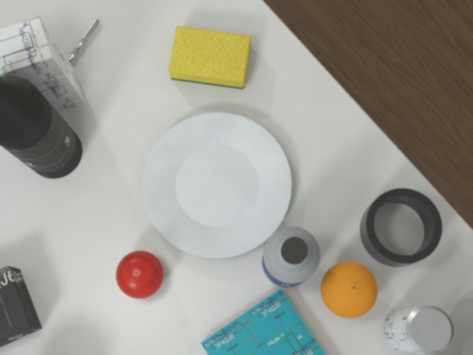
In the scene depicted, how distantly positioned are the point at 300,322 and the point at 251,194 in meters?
0.18

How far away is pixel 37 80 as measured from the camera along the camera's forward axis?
0.82 meters

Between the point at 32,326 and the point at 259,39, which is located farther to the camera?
the point at 259,39

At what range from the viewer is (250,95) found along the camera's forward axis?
3.074 ft

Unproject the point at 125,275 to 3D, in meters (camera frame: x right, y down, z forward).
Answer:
(-0.138, 0.121, 0.829)

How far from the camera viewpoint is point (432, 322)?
2.409 feet

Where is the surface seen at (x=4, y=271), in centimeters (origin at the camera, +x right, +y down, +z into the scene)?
(-29.1, 11.7, 83.8)

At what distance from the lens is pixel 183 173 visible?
909 millimetres

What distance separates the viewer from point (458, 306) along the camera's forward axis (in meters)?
0.85

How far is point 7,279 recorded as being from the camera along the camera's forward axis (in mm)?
835

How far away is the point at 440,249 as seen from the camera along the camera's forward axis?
0.89 meters

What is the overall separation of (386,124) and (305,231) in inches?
34.91

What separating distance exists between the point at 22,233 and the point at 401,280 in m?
0.51

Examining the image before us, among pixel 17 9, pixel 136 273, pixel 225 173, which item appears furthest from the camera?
pixel 17 9

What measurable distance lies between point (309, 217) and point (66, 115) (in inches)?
14.38

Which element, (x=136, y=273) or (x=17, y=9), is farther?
(x=17, y=9)

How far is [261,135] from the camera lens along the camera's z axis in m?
0.91
